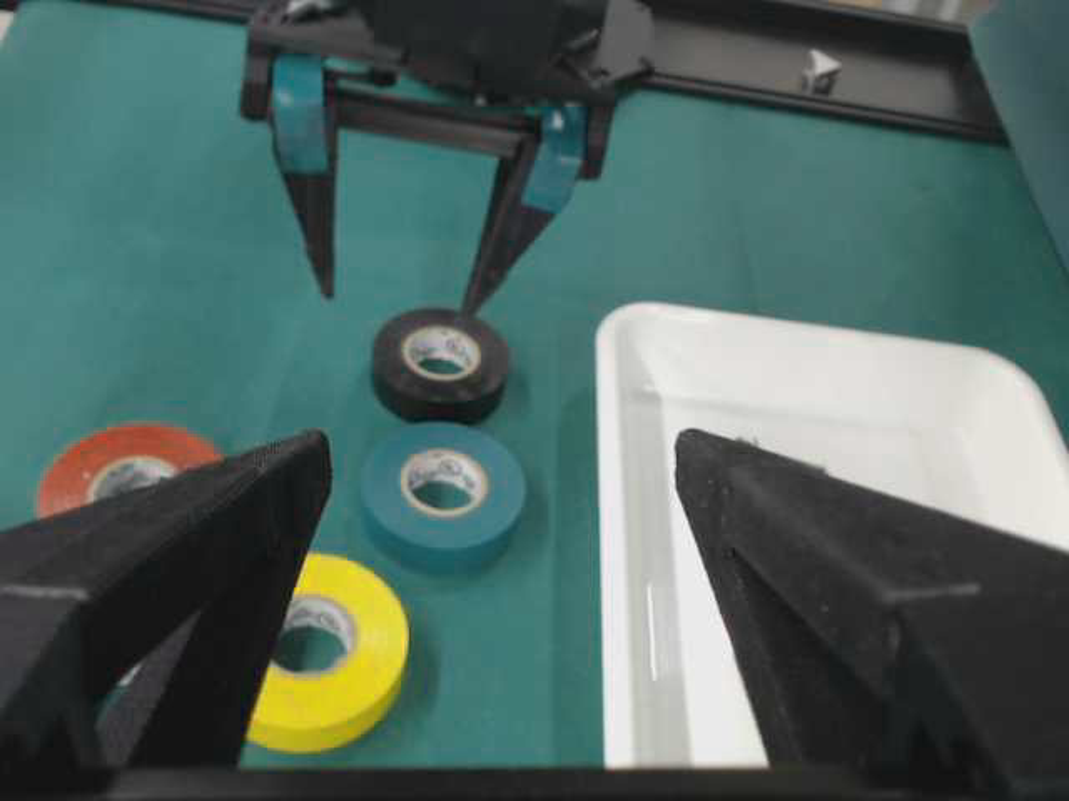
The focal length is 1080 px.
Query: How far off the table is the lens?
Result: 36.5 cm
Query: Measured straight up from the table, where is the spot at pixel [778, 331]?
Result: 4.3 cm
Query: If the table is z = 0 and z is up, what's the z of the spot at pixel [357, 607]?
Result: 1.7 cm
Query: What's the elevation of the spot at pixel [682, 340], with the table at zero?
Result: 3.3 cm
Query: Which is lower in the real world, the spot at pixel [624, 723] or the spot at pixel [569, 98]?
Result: The spot at pixel [624, 723]
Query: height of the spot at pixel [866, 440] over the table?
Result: 0.0 cm
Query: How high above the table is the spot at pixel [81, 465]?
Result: 1.6 cm
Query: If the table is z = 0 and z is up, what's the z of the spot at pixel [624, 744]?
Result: 4.0 cm
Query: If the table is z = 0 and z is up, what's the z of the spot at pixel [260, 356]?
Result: 0.0 cm
